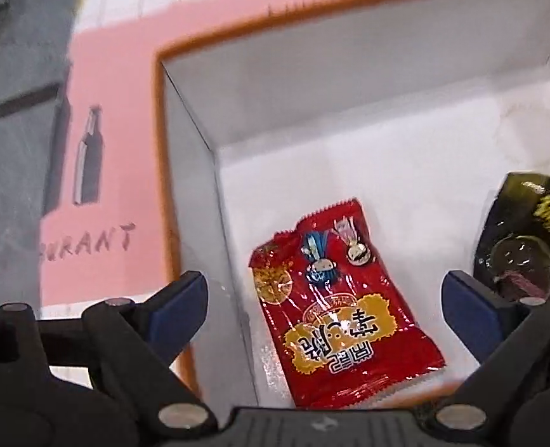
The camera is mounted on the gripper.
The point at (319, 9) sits 250 mm from the camera.
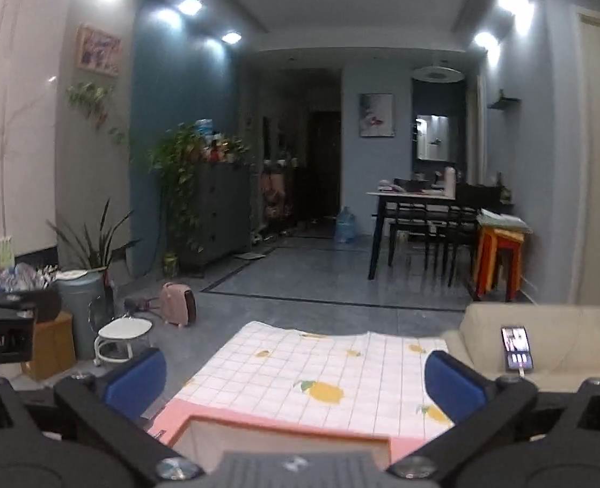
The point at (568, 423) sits 62 mm from the camera.
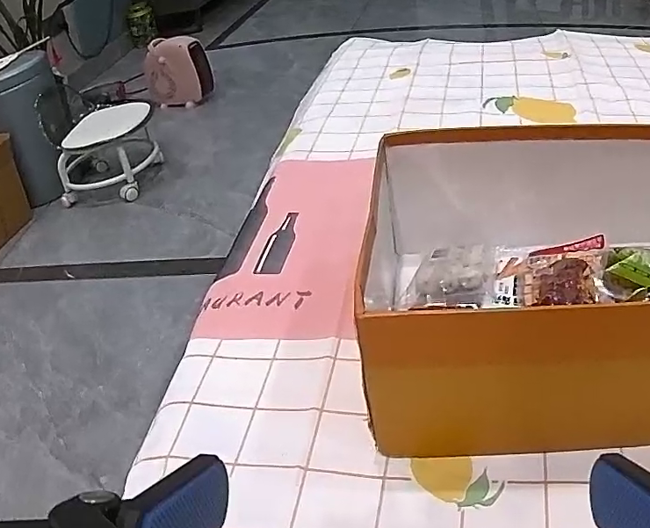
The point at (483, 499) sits 348 mm from the camera.
